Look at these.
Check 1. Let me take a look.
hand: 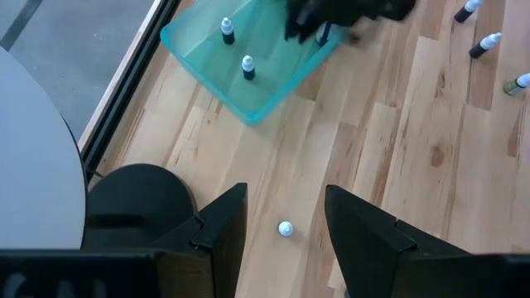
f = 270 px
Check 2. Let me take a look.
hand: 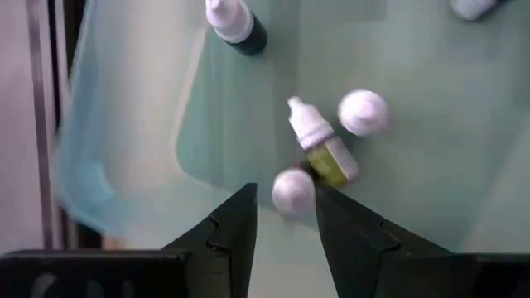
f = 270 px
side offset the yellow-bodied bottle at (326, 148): 0.7 inches right
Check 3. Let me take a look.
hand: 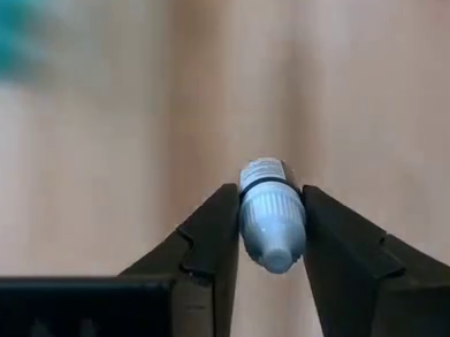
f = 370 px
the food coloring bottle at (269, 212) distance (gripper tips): 0.9 inches
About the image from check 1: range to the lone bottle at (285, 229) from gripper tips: 9.7 inches
